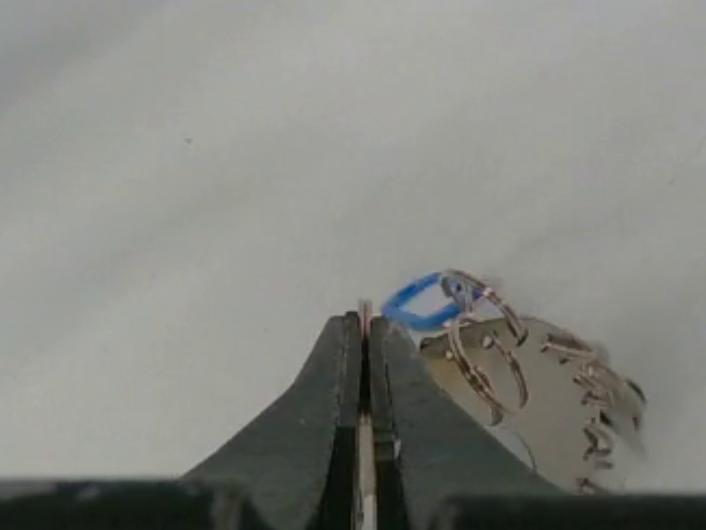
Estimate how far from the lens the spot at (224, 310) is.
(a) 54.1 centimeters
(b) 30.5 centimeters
(b)
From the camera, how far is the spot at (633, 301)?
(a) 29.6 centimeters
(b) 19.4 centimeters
(a)
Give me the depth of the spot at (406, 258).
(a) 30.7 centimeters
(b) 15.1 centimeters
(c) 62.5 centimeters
(a)
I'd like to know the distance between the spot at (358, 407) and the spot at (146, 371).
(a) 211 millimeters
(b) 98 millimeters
(a)
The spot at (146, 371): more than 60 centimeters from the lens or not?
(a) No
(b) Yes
(a)
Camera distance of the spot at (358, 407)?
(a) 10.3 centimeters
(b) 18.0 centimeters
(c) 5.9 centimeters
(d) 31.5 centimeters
(a)
